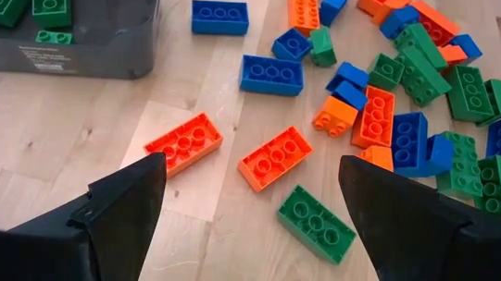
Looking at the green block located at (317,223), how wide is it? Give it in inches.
About 1.4 in
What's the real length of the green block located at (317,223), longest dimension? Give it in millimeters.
About 65 mm
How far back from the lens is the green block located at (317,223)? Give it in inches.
About 10.3 in
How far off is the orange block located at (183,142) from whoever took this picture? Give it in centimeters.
About 27.6 cm
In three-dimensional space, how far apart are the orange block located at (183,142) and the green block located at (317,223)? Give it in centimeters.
About 13.8 cm
